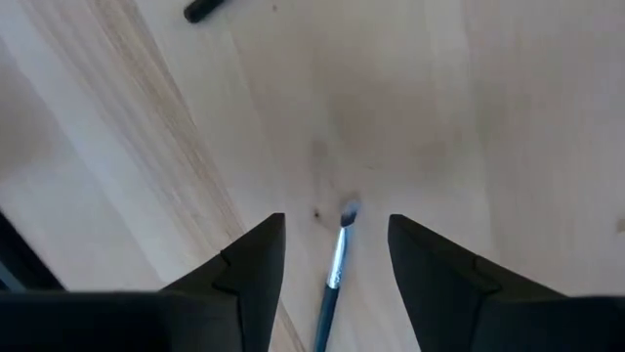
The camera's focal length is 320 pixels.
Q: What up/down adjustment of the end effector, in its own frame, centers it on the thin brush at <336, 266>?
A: 2.8 cm down
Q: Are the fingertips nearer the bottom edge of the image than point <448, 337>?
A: no
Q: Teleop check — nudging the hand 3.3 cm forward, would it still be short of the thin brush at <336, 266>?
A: no
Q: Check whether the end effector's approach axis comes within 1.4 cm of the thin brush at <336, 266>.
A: no
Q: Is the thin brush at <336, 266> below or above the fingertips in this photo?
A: below
